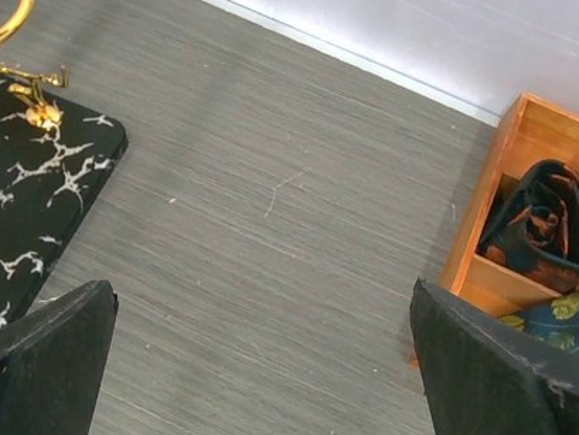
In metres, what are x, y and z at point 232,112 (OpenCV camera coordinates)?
(-0.053, -0.096, 0.514)

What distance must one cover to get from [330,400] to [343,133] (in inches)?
9.37

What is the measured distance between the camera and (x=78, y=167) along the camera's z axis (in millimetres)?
453

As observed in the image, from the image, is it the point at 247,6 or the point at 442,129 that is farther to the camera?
the point at 247,6

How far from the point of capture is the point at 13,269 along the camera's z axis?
412 millimetres

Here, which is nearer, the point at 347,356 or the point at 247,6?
the point at 347,356

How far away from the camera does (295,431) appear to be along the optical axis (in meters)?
0.407

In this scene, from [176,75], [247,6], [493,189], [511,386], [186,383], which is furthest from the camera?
[247,6]

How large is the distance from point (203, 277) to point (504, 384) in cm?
37.0

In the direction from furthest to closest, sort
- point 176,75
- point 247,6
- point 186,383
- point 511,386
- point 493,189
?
point 247,6
point 176,75
point 493,189
point 186,383
point 511,386

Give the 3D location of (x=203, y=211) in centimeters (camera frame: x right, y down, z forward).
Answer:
(-7.3, -0.5, 47.0)

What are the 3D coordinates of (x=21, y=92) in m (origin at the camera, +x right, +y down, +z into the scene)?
(-0.222, -0.104, 0.453)

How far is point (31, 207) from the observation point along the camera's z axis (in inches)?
17.07

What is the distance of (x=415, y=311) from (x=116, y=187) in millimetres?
372

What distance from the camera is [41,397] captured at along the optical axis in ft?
0.333

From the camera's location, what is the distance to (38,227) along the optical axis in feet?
1.404

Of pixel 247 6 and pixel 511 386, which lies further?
pixel 247 6

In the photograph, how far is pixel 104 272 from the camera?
438 millimetres

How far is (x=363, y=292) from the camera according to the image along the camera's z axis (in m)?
0.457

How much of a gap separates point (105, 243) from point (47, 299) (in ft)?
0.205

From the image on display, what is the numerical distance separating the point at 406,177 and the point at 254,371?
0.220 m

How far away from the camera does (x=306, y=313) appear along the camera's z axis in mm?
445

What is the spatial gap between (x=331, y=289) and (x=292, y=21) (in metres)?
0.285
